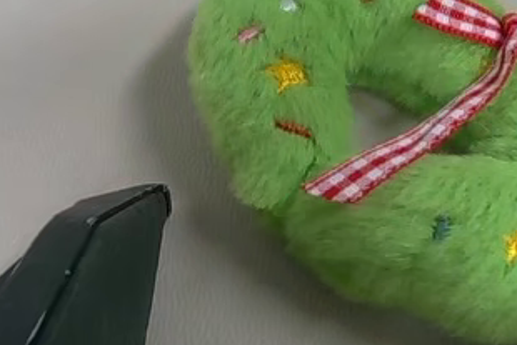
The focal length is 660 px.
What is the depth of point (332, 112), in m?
0.099
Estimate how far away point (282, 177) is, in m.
0.094
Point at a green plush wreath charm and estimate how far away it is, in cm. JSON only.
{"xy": [486, 224], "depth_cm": 8.5}
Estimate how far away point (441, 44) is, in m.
0.104
